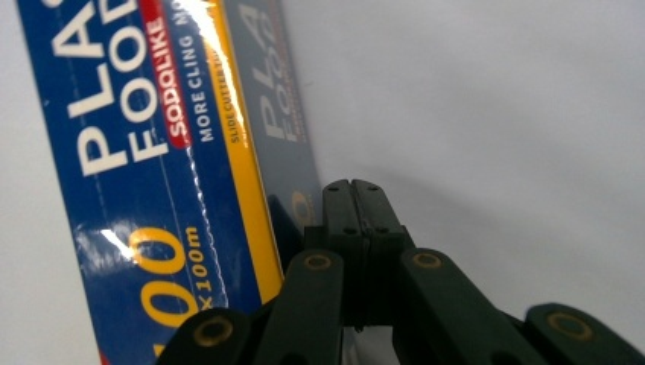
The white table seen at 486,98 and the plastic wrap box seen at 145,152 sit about thirteen centimetres from each other.
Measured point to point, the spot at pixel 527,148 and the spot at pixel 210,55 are twelve centimetres apart.
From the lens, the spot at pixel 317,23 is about fourteen centimetres away.
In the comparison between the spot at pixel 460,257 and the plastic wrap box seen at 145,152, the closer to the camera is the plastic wrap box seen at 145,152.
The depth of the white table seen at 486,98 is thirteen centimetres.
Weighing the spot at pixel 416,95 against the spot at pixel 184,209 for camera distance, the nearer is the spot at pixel 184,209.
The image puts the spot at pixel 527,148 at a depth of thirteen centimetres.
